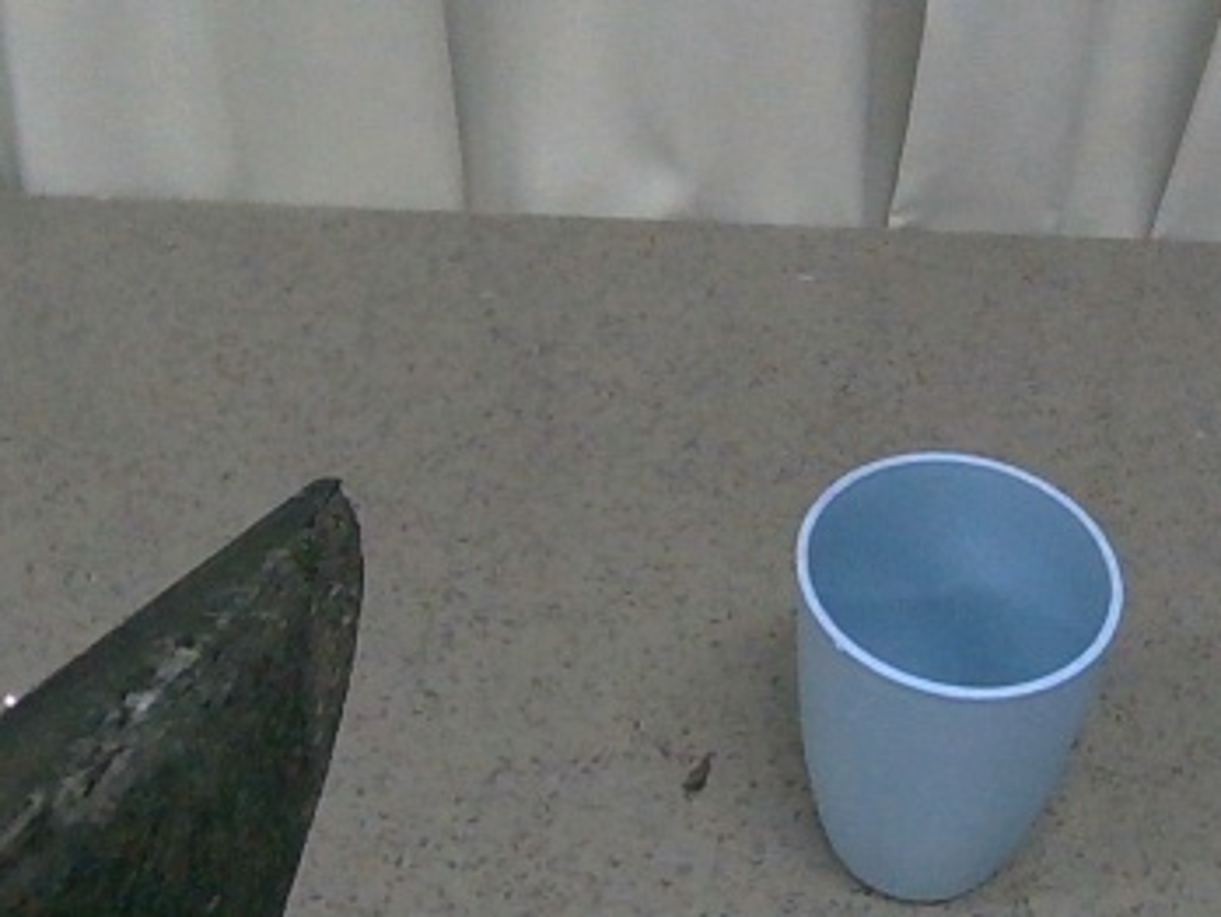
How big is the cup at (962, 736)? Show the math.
Physical span ≈ 11.3 cm
Endpoints: (955, 455), (967, 889)
Apparent span = √((967 − 955)² + (889 − 455)²) = 434 px
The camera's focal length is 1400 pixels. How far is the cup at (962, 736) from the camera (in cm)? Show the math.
Depth = focal length × physical span ÷ apparent span = 1400 × 11.3 ÷ 434 = 36.5 cm
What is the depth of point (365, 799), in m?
0.393
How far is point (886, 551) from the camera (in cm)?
38.0
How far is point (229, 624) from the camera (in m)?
0.081
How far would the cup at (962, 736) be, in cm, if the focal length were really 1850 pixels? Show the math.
Depth = focal length × physical span ÷ apparent span = 1850 × 11.3 ÷ 434 = 48.2 cm
